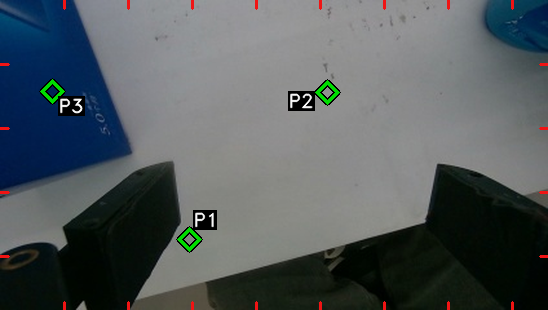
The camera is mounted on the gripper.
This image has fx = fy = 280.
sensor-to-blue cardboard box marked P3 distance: 17.3 cm
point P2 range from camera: 24.4 cm
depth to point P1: 26.1 cm
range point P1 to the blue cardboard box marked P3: 15.9 cm
